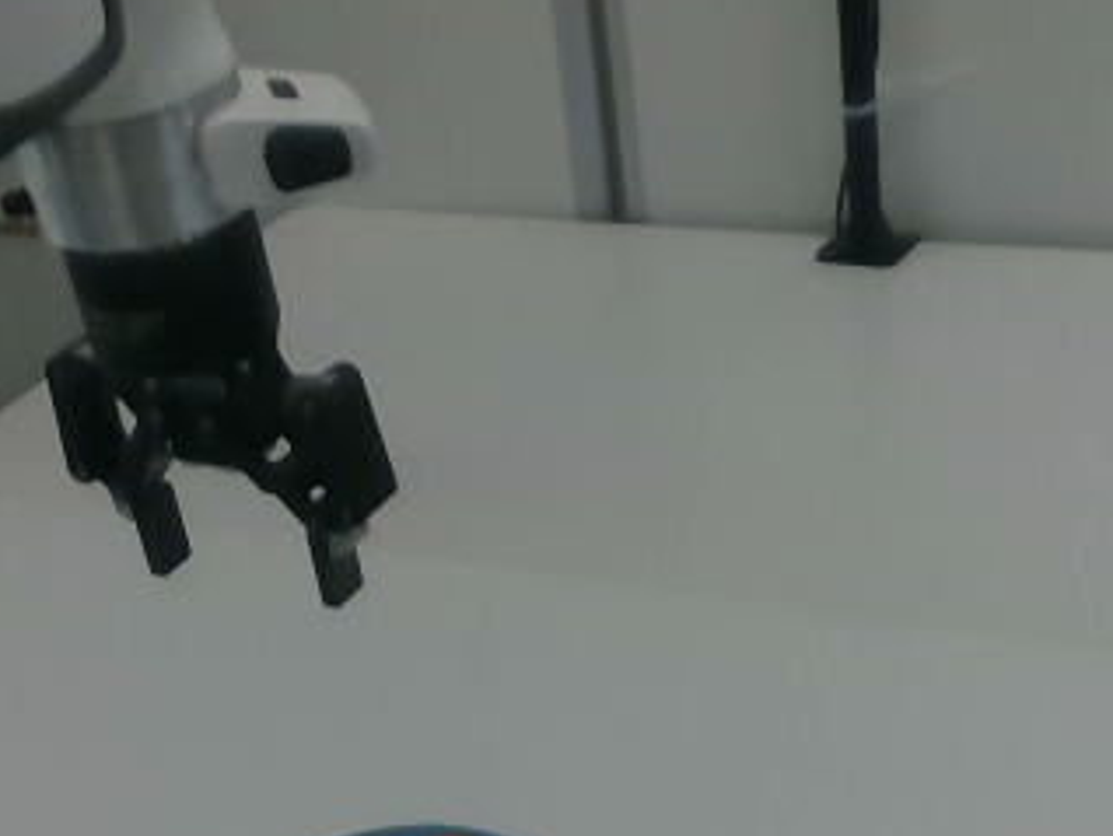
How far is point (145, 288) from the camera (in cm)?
79.0
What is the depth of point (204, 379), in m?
0.835
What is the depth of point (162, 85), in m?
0.749
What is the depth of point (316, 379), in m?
0.821
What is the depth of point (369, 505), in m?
0.840
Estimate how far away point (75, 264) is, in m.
0.804
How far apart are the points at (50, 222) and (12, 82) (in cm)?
10.4
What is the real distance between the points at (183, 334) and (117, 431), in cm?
11.7
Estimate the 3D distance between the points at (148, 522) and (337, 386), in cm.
13.1
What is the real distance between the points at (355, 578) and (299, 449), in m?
0.058
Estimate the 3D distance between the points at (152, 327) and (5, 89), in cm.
13.5
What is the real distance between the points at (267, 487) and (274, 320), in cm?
6.6
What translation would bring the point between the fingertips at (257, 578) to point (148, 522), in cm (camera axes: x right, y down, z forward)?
-4.6, -2.4, -0.1
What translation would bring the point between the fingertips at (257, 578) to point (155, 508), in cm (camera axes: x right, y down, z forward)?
-4.3, -3.0, 0.1
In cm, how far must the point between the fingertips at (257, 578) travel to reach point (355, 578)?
5.7
